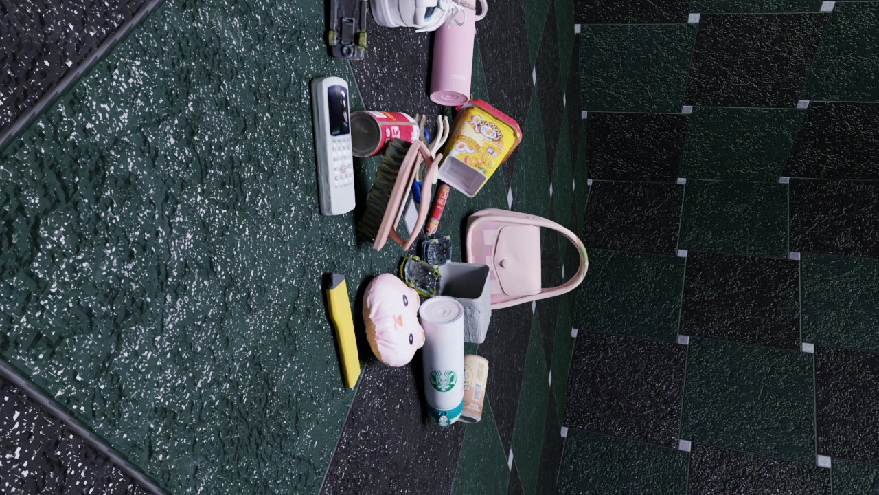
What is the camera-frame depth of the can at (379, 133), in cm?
78.1
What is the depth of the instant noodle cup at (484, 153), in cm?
105.9
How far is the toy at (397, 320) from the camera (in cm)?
84.0
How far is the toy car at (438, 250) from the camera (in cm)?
102.1
